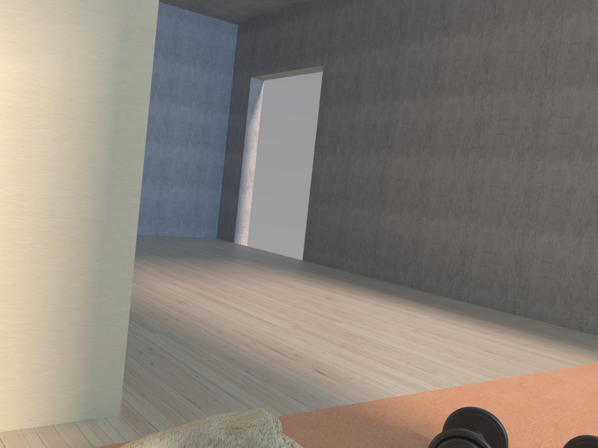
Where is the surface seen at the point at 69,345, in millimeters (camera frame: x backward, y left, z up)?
(-1682, 636, -337)

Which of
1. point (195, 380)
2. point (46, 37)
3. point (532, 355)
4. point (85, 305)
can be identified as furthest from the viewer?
point (532, 355)

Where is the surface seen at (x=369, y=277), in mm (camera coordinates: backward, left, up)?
(-5569, -651, -493)

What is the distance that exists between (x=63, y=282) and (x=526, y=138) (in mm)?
3615

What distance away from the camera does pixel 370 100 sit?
5.69 metres

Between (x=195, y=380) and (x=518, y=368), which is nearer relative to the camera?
(x=195, y=380)

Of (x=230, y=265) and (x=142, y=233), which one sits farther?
(x=142, y=233)

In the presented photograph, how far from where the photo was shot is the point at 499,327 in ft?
12.5

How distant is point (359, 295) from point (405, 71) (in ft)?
7.02

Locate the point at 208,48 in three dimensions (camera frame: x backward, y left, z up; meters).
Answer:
(-7.56, 1.13, 2.19)

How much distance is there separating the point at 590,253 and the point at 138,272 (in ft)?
10.3

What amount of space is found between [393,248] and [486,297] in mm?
1046

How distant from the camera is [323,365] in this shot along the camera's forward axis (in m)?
2.53

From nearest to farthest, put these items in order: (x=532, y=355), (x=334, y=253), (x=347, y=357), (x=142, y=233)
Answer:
1. (x=347, y=357)
2. (x=532, y=355)
3. (x=334, y=253)
4. (x=142, y=233)

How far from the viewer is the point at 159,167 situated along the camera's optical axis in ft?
24.1

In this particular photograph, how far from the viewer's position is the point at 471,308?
4444mm

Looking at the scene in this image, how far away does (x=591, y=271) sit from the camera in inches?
154

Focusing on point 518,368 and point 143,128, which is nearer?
point 143,128

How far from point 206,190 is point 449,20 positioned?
153 inches

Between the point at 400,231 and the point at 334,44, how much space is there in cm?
217

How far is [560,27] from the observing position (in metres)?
4.18

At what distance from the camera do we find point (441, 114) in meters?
4.99

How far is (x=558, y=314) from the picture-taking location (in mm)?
4074
